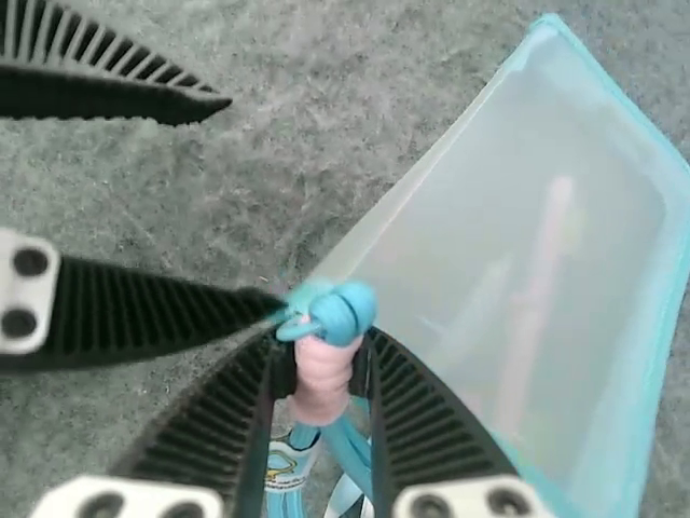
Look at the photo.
Is the spot at 303,147 out past 50cm from the camera?
Answer:
No.
Along the viewing direction, how far away is the spot at 21,364?
Answer:
9.6cm.
What's the depth to the spot at 204,408?
Answer:
9.6cm.
Tell me how far into the scene the spot at 637,66 sits, measured from the camera.
Answer:
28.8cm.
Measure the spot at 312,227 to the spot at 303,147, straight line.
Answer:
4.1cm.
How far away does the spot at 312,227 sit from the point where this was shot?
Answer:
23.1cm.
What's the camera's distance to the spot at 675,45?
Answer:
30.0cm.
